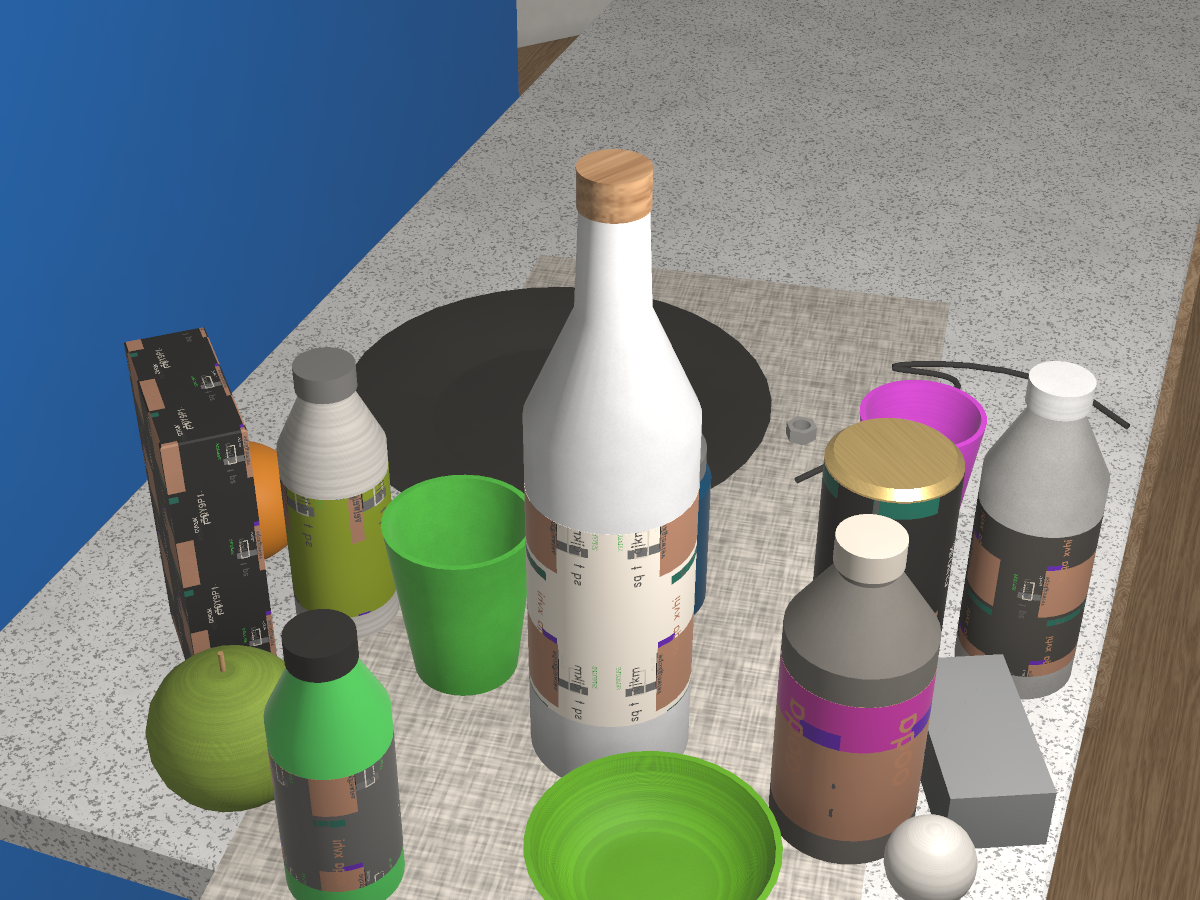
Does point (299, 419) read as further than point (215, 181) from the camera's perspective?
No

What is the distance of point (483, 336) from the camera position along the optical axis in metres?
1.16

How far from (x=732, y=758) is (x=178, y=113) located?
76.8 centimetres

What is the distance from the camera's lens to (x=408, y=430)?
1.08 meters

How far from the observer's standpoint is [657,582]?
0.79 meters

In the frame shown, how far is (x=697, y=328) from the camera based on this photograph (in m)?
1.16

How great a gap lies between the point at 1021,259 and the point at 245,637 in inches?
25.41

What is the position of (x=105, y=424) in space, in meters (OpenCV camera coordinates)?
(-0.375, -0.019, 1.393)

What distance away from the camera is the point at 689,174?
1.37 metres

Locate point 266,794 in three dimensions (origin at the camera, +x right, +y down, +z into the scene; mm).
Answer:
(-148, 153, 818)

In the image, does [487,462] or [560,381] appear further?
[487,462]

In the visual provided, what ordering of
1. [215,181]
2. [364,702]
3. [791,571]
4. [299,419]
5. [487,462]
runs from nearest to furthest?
1. [364,702]
2. [299,419]
3. [791,571]
4. [487,462]
5. [215,181]

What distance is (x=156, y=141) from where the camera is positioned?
1379 mm

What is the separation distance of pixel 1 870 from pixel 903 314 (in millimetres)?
787

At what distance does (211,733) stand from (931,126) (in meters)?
0.85

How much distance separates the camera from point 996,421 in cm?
110.2

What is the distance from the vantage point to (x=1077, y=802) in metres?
2.14
